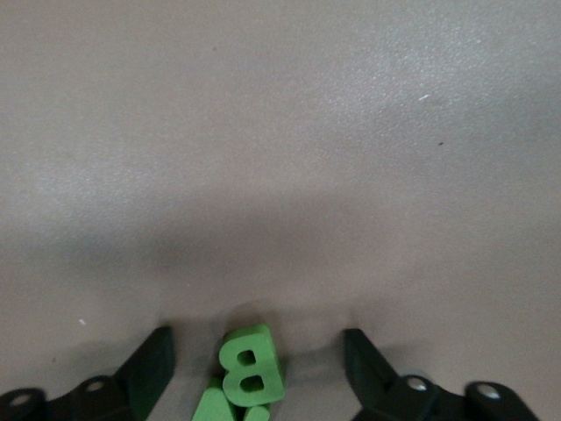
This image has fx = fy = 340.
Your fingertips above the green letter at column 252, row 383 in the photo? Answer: yes
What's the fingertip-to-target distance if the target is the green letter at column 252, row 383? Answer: 1.1 in
